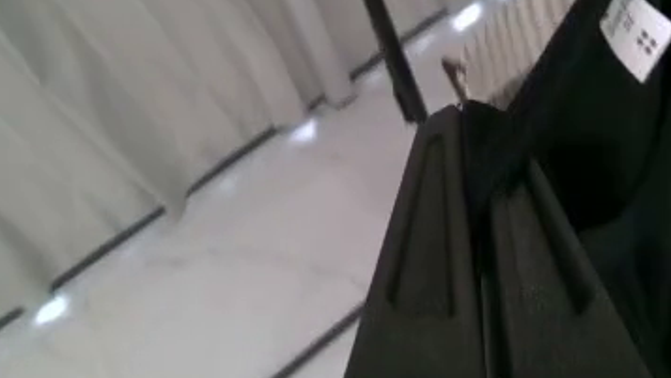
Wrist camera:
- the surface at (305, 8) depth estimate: 1.55 metres
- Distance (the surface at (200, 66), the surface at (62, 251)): 0.59 metres
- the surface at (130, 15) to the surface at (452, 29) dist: 0.94 metres
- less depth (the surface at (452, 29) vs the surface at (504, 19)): The surface at (504, 19)
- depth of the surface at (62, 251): 1.67 metres
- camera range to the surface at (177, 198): 1.70 metres
